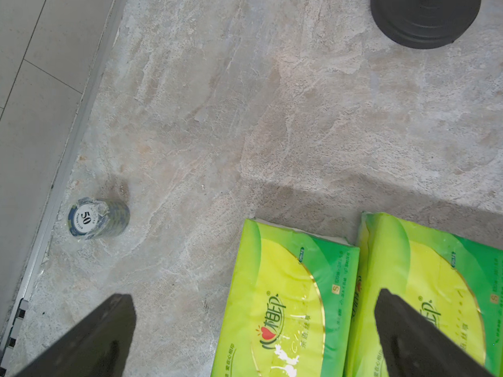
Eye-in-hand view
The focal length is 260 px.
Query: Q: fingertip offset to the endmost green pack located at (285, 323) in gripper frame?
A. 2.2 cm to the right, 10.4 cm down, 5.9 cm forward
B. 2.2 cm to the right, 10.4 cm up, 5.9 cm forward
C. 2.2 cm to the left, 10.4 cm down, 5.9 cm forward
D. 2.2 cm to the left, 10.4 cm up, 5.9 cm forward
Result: A
